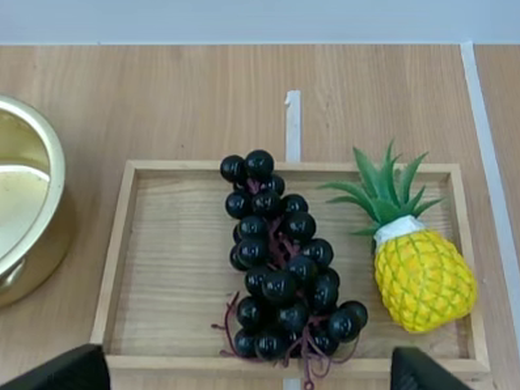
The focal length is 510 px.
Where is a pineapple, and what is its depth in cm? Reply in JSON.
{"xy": [427, 285], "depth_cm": 31.0}
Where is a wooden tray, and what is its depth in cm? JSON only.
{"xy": [170, 282], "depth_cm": 37.0}
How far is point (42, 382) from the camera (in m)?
0.089
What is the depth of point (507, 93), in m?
0.456
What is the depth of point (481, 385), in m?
0.346
